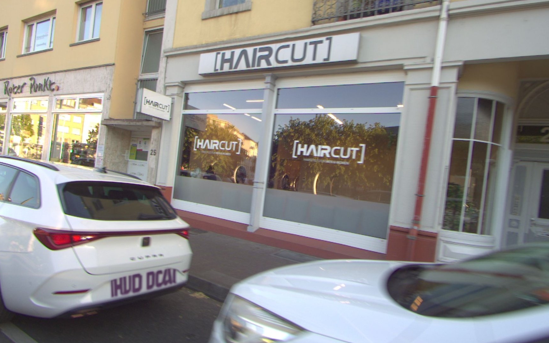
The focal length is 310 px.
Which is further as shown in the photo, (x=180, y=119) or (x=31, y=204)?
(x=180, y=119)

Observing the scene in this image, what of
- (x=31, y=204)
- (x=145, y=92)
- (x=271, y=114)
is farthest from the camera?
(x=145, y=92)

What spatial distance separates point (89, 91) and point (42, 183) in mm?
9251

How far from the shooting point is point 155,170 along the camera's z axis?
8705 mm

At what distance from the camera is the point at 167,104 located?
8.37 meters

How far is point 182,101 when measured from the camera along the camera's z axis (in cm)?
869

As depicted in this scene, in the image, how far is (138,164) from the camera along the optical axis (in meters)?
10.4

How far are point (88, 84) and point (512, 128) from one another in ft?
39.2

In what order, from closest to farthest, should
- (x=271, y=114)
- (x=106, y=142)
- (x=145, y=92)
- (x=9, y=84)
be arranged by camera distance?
(x=271, y=114) < (x=145, y=92) < (x=106, y=142) < (x=9, y=84)

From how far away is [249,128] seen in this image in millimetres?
12241

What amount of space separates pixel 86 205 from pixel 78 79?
413 inches

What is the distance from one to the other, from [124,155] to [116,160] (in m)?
0.32

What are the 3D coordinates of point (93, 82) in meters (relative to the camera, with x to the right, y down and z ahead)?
(-6.09, -2.86, 10.52)

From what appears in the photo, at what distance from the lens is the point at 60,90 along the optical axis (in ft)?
37.9

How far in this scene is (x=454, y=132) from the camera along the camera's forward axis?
572cm

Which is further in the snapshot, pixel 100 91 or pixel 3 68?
pixel 3 68

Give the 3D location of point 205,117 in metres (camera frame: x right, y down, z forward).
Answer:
(-2.19, -1.62, 9.96)

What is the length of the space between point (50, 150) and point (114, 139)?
3510 millimetres

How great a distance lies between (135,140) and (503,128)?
1016 centimetres

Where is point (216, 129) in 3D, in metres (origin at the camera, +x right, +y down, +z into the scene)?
(-1.96, -1.35, 10.61)

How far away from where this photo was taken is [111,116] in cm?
999

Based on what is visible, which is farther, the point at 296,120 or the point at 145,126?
the point at 296,120

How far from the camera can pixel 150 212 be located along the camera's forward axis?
315 cm
